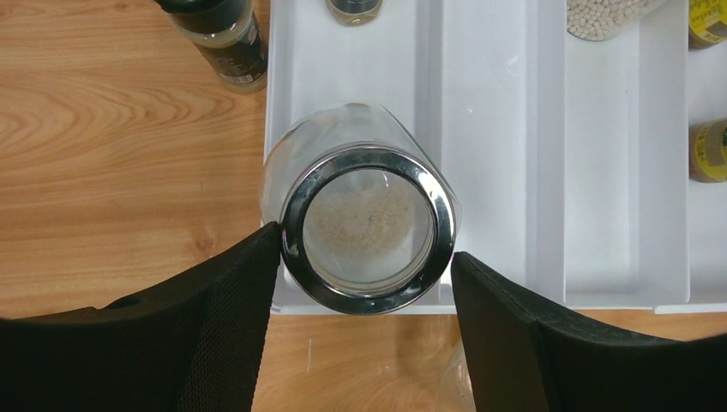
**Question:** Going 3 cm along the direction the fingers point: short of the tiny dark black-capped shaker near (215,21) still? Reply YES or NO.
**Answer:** YES

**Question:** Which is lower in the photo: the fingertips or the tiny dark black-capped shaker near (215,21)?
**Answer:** The fingertips

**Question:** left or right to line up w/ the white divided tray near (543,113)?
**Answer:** Right

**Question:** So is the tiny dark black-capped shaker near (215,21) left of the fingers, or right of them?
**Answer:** Left

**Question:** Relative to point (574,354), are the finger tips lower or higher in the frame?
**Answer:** Higher

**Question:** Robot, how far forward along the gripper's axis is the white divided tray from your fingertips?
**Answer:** 14.2 cm

